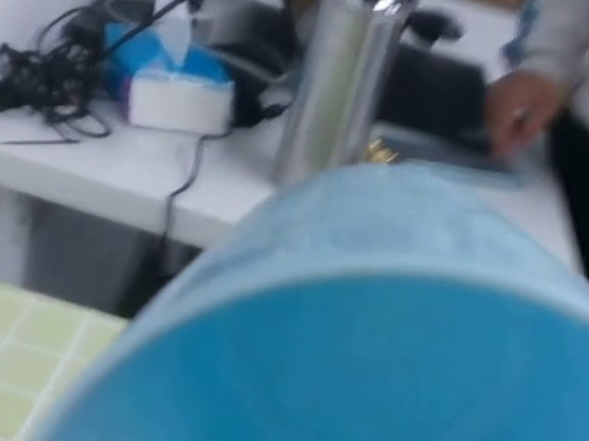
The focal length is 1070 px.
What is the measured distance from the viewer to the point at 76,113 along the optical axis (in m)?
0.956

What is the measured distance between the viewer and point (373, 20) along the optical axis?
2.994ft

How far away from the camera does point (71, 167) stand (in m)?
0.880

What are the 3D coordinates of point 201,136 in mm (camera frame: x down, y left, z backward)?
(-79, 87, -1002)

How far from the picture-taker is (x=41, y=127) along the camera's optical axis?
931mm

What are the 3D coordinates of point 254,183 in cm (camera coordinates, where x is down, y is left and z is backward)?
(-3.3, 3.6, -95.7)

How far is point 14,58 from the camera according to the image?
94.3 cm

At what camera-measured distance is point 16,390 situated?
64.3 centimetres

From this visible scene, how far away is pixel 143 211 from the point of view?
34.68 inches

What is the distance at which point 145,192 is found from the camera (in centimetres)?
88.1

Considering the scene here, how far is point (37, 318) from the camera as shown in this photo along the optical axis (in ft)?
2.356
